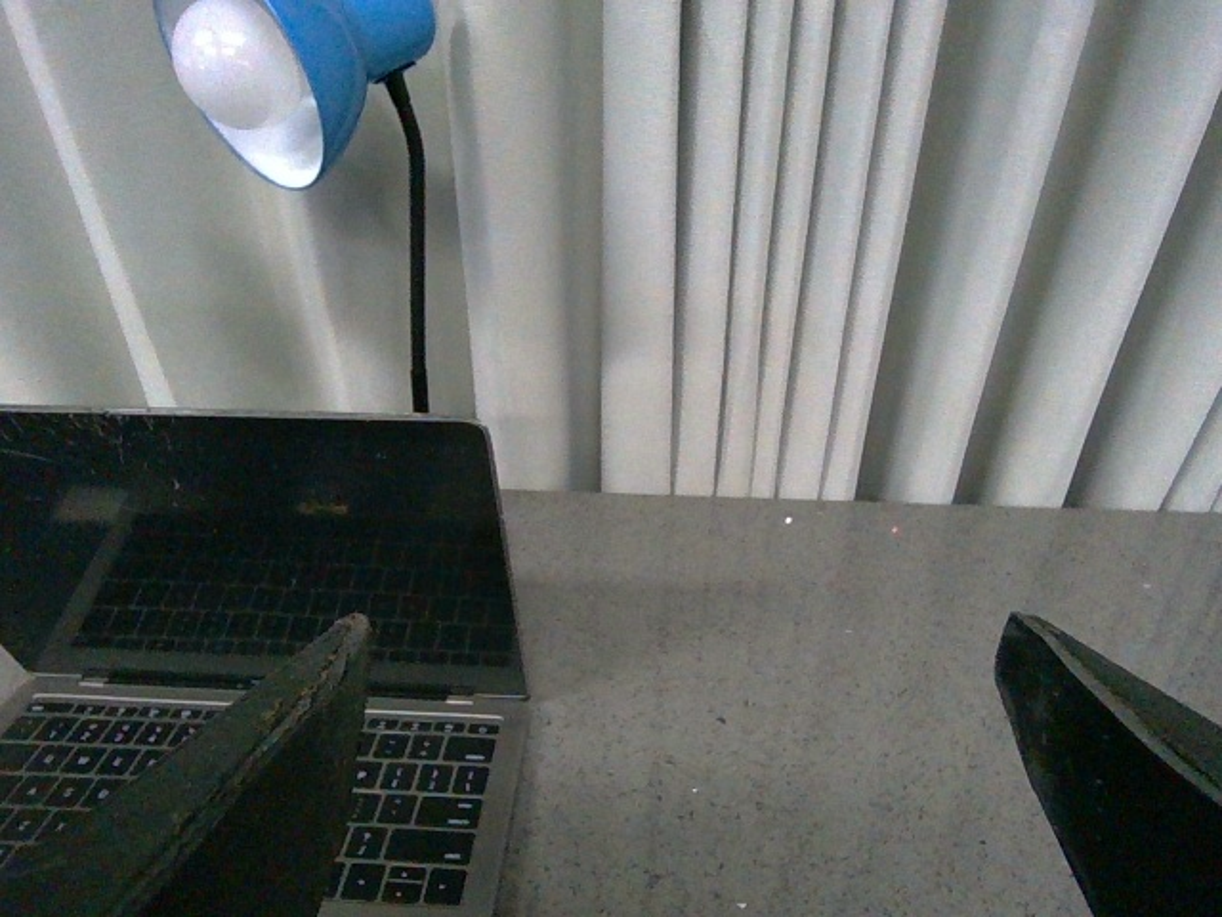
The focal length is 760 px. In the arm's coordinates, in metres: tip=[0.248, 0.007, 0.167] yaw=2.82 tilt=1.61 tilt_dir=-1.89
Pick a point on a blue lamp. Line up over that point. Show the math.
Blue lamp: at (298, 67)
Spot straight below the gripper: below the picture
Gap right in the picture ≈ -0.153 m
Gap up in the picture ≈ 0.316 m
Picture right, in the arm's axes = (cos(yaw), sin(yaw)) = (cos(2.82), sin(2.82)) = (-0.949, 0.316)
Picture up, in the arm's axes = (-sin(yaw), cos(yaw)) = (-0.316, -0.949)
Move = gap right × picture right + gap up × picture up = -0.153 × (-0.949, 0.316) + 0.316 × (-0.316, -0.949) = (0.045, -0.348) m
Target = tip + move = (0.248, 0.007) + (0.045, -0.348) = (0.293, -0.341) m
Length of the move = √(0.045² + (-0.348)²) = 0.351 m
Lined up before moving (within 0.02 m)? 0.351 ≥ 0.02, so no
